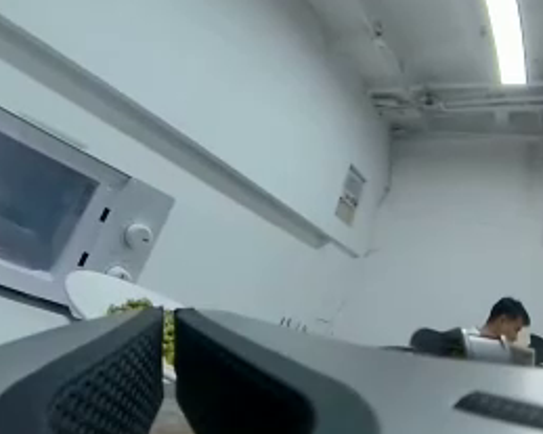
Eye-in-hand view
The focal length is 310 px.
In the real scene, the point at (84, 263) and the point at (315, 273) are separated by 301 centimeters, point to point.
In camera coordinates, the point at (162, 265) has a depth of 201 centimeters.
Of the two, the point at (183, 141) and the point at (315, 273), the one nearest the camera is the point at (183, 141).
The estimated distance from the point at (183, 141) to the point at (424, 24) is 235 centimeters.
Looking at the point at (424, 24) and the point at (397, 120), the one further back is the point at (397, 120).
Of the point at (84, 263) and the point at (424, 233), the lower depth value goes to the point at (84, 263).
